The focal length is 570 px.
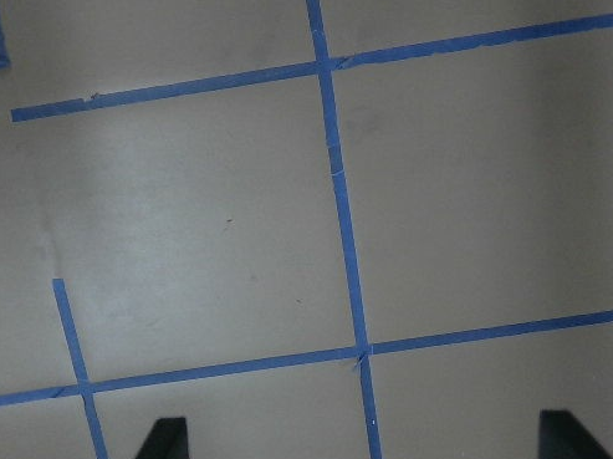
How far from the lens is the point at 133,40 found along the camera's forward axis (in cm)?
44.4

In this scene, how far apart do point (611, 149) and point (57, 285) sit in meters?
0.469

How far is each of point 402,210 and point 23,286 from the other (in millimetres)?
325

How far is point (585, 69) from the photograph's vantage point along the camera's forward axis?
17.26 inches

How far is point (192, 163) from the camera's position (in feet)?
1.525

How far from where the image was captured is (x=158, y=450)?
0.129 metres

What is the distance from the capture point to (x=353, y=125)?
45.4cm

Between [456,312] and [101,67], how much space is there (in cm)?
35.1

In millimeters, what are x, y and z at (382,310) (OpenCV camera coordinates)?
(65, 69, 490)

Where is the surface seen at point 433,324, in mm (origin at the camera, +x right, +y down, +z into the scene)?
(108, 81, 491)

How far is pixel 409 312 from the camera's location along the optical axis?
48.9 cm

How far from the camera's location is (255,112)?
454 mm

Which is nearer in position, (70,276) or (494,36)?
(494,36)

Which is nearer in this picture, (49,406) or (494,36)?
(494,36)

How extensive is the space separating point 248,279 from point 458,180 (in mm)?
192

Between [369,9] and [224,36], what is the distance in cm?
11.4

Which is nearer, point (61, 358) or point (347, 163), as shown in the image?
point (347, 163)

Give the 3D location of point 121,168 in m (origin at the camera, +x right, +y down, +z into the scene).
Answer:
(-0.149, -0.049, 0.467)

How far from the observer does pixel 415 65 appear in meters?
0.442

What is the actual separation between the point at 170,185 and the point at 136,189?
2.9 cm

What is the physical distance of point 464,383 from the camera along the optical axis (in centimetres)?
50.3
